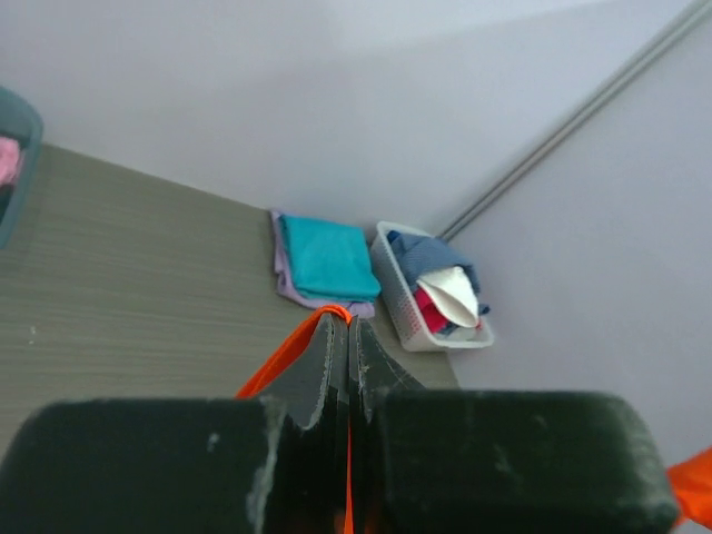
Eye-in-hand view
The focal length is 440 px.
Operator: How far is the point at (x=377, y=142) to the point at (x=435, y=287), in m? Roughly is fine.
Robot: approx. 0.34 m
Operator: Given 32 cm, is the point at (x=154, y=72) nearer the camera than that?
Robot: no
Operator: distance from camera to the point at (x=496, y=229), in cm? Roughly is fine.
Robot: approx. 112 cm
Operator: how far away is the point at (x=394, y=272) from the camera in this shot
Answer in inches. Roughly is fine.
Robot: approx. 39 in
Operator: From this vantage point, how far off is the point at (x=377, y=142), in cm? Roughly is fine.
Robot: approx. 93 cm
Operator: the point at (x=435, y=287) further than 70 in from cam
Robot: no
